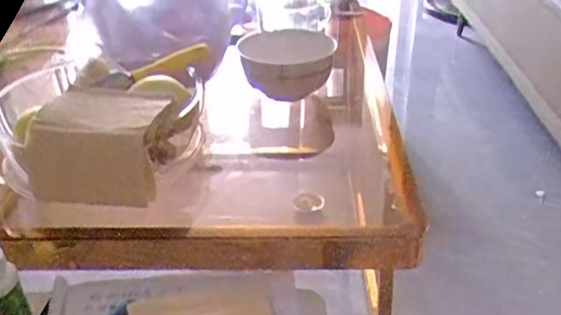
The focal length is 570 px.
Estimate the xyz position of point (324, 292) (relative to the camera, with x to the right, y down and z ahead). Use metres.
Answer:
(0.079, 0.240, 1.024)

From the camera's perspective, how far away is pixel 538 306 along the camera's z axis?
3.474 feet

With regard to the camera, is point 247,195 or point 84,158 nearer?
point 84,158

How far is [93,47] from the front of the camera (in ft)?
2.581

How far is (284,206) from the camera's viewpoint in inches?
52.89

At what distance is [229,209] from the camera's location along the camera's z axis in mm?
1266

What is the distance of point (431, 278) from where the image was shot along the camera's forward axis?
1.120 meters

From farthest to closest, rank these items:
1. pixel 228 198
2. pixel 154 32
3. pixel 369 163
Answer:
pixel 369 163 → pixel 228 198 → pixel 154 32

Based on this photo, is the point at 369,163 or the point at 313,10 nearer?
the point at 313,10

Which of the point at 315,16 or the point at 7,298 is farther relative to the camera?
the point at 315,16

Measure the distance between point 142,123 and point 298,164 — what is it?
0.945 metres

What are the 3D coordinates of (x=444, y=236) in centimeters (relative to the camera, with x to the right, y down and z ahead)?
(34.4, 16.5, 120.4)

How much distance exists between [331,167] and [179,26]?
74.7cm

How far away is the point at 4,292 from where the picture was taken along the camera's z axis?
0.521 m

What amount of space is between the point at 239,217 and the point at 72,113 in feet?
2.427

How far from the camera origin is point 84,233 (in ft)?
1.964

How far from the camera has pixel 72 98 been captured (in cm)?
62.8

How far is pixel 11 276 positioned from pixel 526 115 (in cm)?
130.8

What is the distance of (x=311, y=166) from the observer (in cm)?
149.7

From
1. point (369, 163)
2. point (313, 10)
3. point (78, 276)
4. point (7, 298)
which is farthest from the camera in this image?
point (369, 163)

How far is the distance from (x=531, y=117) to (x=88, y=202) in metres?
1.212

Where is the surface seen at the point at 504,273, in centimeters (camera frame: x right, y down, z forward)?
(43.7, 22.8, 112.1)

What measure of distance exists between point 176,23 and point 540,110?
37.59 inches
